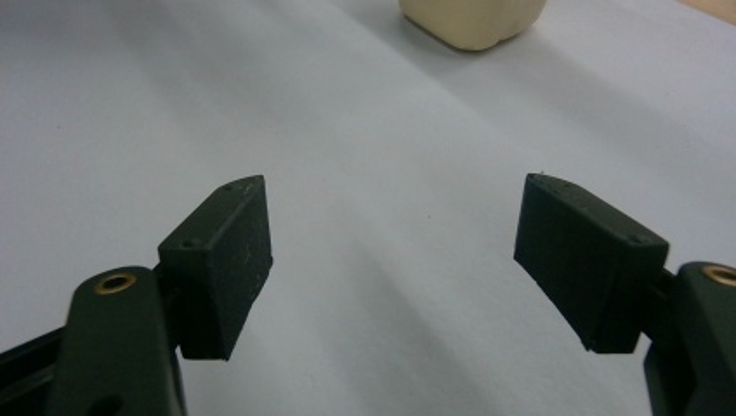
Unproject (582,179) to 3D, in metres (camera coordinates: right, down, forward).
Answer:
(0.112, -0.015, 0.195)

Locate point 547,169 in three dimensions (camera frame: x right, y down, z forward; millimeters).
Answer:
(95, -20, 199)

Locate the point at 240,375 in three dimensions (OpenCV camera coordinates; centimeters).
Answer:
(-4.6, 6.1, 13.7)

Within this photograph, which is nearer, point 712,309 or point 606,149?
point 712,309

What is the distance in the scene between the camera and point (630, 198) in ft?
0.619

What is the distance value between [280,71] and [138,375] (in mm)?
220

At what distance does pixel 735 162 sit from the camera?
0.672 feet

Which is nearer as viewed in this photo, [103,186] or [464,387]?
[464,387]

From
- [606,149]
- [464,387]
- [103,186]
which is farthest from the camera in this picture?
[606,149]

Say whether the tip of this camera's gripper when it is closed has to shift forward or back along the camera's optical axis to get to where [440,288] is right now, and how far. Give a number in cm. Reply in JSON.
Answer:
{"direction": "forward", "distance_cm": 4.6}

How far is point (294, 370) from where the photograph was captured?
138 mm

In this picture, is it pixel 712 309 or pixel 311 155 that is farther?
pixel 311 155

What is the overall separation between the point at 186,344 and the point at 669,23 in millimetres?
380

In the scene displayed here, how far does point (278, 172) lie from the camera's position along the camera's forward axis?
0.192 metres

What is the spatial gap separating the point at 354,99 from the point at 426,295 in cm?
12.7

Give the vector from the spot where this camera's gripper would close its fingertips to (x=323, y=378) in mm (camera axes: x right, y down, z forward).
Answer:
(-25, 56, 24)

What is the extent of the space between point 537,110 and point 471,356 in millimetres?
155

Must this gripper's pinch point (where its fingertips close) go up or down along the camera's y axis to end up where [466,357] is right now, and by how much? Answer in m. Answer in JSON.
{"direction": "down", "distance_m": 0.050}

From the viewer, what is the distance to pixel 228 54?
24.9 centimetres

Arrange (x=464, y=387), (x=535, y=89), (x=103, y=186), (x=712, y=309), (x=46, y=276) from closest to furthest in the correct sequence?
(x=712, y=309)
(x=464, y=387)
(x=46, y=276)
(x=103, y=186)
(x=535, y=89)

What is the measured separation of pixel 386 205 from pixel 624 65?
0.673ft

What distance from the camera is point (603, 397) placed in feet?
0.442

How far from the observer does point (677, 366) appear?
6.5 centimetres

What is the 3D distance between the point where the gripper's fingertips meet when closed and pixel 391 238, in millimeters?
59

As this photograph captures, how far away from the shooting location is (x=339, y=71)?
24.1 centimetres

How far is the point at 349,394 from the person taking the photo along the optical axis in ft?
0.438

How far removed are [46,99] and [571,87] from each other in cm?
32.0
